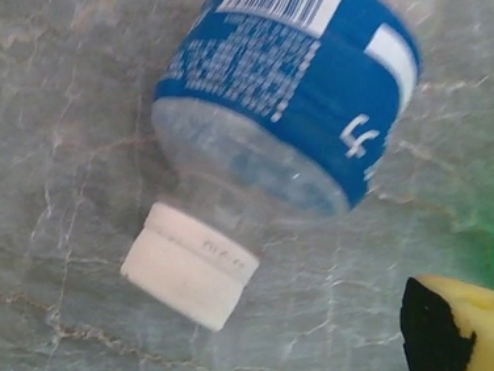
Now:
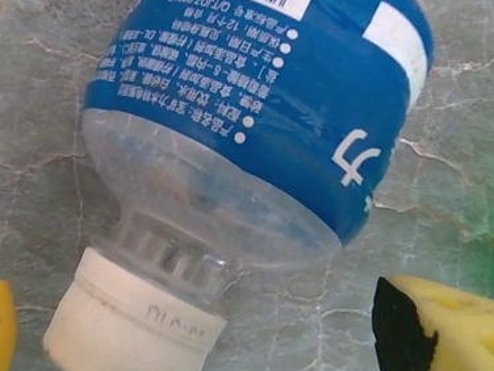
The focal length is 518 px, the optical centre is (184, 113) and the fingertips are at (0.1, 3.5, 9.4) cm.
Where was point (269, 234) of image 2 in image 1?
[294, 194]
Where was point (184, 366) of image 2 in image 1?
[229, 288]
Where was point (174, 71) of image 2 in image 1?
[228, 71]
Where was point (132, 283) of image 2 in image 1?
[191, 224]
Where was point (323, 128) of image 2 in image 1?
[336, 113]
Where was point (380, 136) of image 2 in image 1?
[378, 121]
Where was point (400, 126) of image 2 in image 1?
[393, 118]
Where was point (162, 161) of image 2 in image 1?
[218, 134]
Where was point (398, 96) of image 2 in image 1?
[391, 94]
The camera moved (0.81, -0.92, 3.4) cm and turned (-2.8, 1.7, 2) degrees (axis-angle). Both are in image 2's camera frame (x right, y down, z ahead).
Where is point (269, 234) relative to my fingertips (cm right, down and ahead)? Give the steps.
Match in image 1: (294, 194)
Lens distortion: small
Corrected for the turn = (294, 194) rotated by (2.8, -1.7, -2) degrees = (280, 164)
Parallax in y = 164 − 234 = -70 px
Pixels from centre = 164 − 113 = 51 px
Depth = (focal length × move down − pixels from centre × move ahead) ÷ parallax = (518 × (-0.92) − 51 × 3.4) ÷ (-70) = (-476.56 − 173.4) ÷ (-70) = -649.96 ÷ (-70) = 9.3 cm
Right of the camera = (x − centre x) × depth ÷ focal length = (269 − 184) × 9.3 ÷ 518 = 1.5 cm
Down from the camera = (y − centre y) × depth ÷ focal length = (234 − 113) × 9.3 ÷ 518 = 2.2 cm
Offset = (right, down, depth) − fingertips = (1.5, 2.2, 9.3) − (0.1, 3.5, 9.4) = (1.4, -1.3, -0.1) cm
Would the fingertips close on that exact spot? maybe
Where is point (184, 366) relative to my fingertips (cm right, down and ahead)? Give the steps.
Match in image 1: (229, 288)
Lens distortion: small
Corrected for the turn = (229, 288) rotated by (2.8, -1.7, -2) degrees = (219, 259)
Parallax in y = 259 − 366 = -107 px
Pixels from centre = 259 − 113 = 146 px
Depth = (focal length × move down − pixels from centre × move ahead) ÷ parallax = (518 × (-0.92) − 146 × 3.4) ÷ (-107) = (-476.56 − 496.4) ÷ (-107) = -972.96 ÷ (-107) = 9.1 cm
Right of the camera = (x − centre x) × depth ÷ focal length = (184 − 184) × 9.1 ÷ 518 = 0.0 cm
Down from the camera = (y − centre y) × depth ÷ focal length = (366 − 113) × 9.1 ÷ 518 = 4.4 cm
Offset = (right, down, depth) − fingertips = (0.0, 4.4, 9.1) − (0.1, 3.5, 9.4) = (-0.1, 0.9, -0.3) cm
Would the fingertips close on that exact spot? yes
